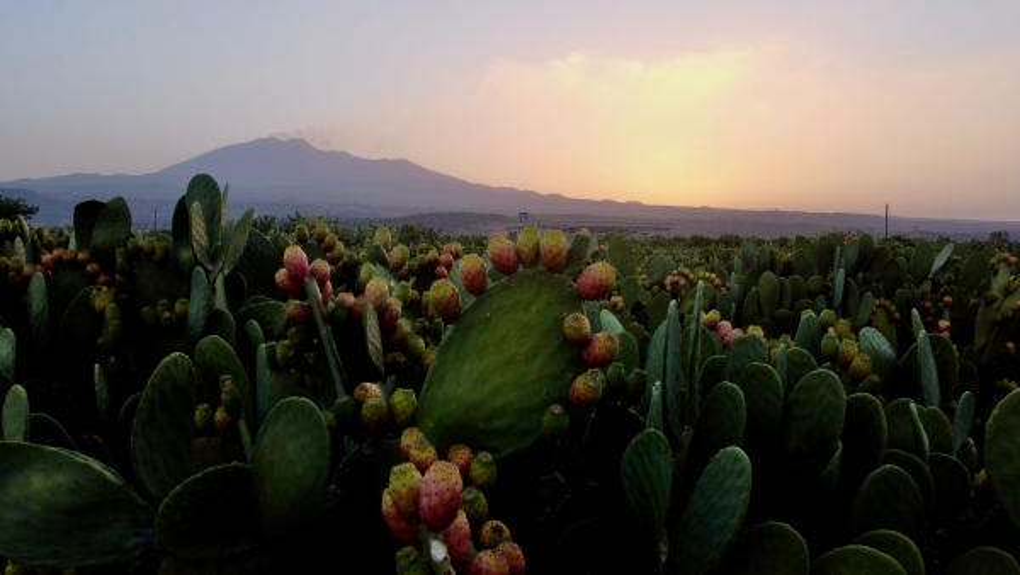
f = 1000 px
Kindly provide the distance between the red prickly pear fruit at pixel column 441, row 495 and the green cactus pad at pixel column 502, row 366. It comes to 0.44 m.
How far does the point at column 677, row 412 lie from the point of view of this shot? I'd say 1.55 m.
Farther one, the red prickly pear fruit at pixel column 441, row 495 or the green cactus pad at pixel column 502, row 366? My answer is the green cactus pad.
